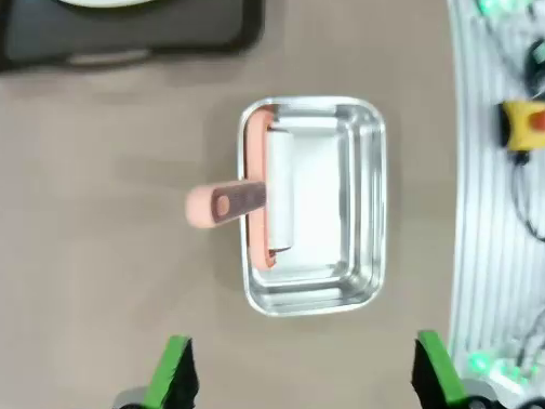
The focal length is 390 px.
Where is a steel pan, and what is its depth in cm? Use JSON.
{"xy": [313, 208], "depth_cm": 38.5}
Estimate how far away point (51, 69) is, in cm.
30.4
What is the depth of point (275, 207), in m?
0.326
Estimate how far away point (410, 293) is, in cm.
42.5
